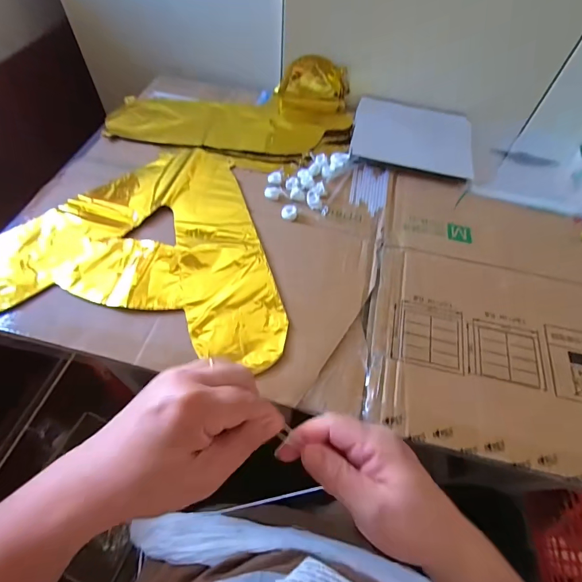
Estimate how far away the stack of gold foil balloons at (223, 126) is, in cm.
61.4
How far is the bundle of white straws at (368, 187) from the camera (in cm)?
55.5
